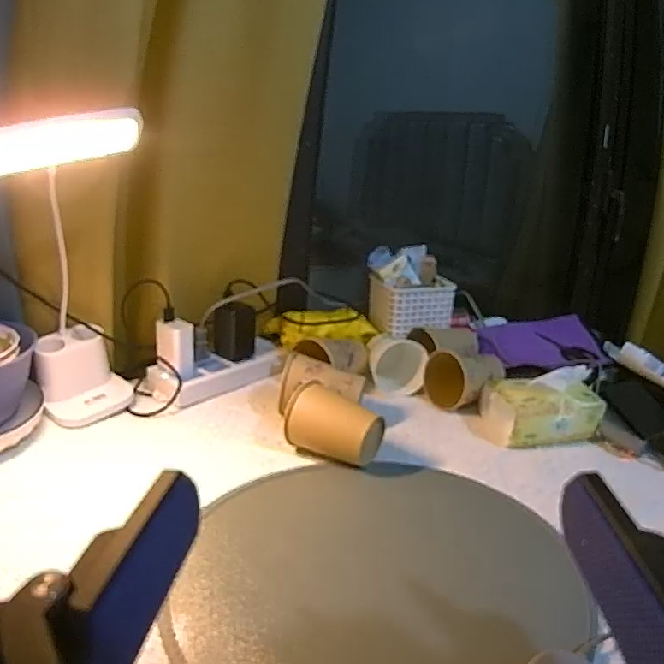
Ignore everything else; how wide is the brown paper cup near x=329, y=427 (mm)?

56

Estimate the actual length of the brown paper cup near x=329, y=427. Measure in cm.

9.4

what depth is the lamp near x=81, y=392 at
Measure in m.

0.517

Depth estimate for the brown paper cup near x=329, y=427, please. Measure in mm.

472

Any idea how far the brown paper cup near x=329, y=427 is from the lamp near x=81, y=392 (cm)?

29.0

